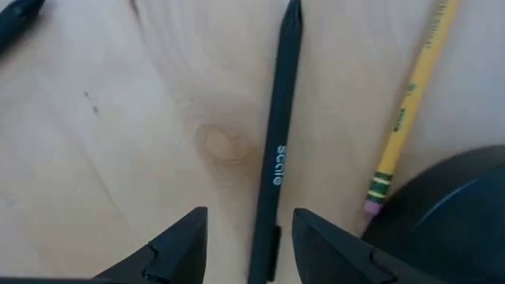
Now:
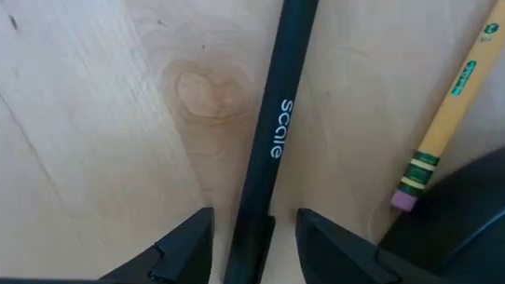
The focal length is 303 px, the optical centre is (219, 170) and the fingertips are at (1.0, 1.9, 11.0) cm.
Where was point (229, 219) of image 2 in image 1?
[248, 232]
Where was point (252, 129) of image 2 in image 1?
[260, 167]
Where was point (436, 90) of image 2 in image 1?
[383, 130]
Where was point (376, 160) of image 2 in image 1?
[349, 182]
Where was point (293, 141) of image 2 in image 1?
[289, 174]
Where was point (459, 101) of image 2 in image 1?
[399, 135]
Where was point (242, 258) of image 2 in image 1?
[260, 258]
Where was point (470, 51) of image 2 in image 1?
[401, 103]
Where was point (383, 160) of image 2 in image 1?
[353, 181]
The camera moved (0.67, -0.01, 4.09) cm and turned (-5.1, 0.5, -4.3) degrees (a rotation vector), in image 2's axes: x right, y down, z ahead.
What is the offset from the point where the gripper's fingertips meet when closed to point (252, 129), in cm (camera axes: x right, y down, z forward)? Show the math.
Same point in image 1: (260, 167)
Lens distortion: small, but the shift is too small to rely on once the turn is undone
Depth: about 9.4 cm
Right of the camera = (x - centre x) * depth / focal length = (252 - 219) * 9.4 / 303 = 1.0 cm
Down from the camera = (y - centre y) * depth / focal length = (129 - 170) * 9.4 / 303 = -1.3 cm
Offset = (right, down, depth) - fingertips = (1.0, -1.3, 9.4) - (1.0, 1.9, 11.0) = (0.0, -3.2, -1.6) cm
Is that point where the fingertips would close? no
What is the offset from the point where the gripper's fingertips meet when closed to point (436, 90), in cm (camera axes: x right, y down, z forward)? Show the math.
Same point in image 1: (383, 130)
Lens distortion: small
Without the rotation = (383, 130) rotated by (5.1, -0.5, 4.3) degrees = (385, 115)
Parallax in x = 385 - 436 = -51 px
Pixels from centre = 385 - 219 = 166 px
Depth = (focal length * move right - pixels from centre * move ahead) / parallax = (303 * 0.67 - 166 * 4.09) / (-51) = (203.01 - 678.94) / (-51) = -475.93 / (-51) = 9.3 cm
Right of the camera = (x - centre x) * depth / focal length = (436 - 219) * 9.3 / 303 = 6.7 cm
Down from the camera = (y - centre y) * depth / focal length = (90 - 170) * 9.3 / 303 = -2.5 cm
Offset = (right, down, depth) - fingertips = (6.7, -2.5, 9.3) - (1.0, 1.9, 11.0) = (5.7, -4.4, -1.7) cm
Is that point where the fingertips would close? no
